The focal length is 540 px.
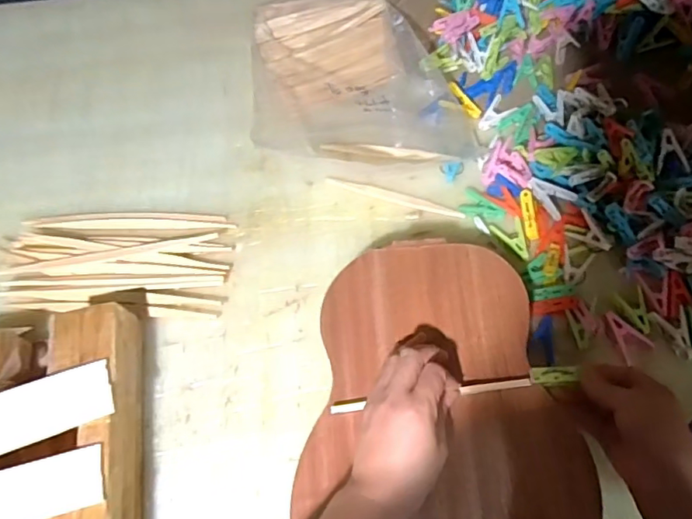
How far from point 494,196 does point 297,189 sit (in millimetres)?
236

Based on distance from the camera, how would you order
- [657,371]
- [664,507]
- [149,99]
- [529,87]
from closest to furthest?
[664,507]
[657,371]
[529,87]
[149,99]

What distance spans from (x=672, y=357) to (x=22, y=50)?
0.946 meters

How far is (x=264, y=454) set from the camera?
53.7 cm

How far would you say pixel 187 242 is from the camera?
642 millimetres

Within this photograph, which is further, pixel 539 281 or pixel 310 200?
pixel 310 200

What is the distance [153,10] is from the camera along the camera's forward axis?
0.859 metres

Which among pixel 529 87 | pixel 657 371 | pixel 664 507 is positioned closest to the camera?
pixel 664 507

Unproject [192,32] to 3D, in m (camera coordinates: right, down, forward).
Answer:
(-0.223, -0.338, 0.834)

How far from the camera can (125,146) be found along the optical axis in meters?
0.723

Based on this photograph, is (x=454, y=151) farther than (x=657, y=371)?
Yes

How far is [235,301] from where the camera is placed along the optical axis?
0.607 meters

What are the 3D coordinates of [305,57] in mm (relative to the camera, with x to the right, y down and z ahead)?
(-48, -251, 681)

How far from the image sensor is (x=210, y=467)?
1.761 ft

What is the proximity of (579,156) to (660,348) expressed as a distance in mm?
226

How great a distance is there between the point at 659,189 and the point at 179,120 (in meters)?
0.601

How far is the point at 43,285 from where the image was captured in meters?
0.645

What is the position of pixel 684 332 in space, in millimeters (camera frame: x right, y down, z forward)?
(342, 74, 503)

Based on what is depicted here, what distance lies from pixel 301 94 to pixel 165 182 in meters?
0.199

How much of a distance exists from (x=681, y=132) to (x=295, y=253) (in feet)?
1.539

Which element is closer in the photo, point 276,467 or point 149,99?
point 276,467

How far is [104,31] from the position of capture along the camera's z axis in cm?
84.3

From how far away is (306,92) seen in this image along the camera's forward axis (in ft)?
2.284
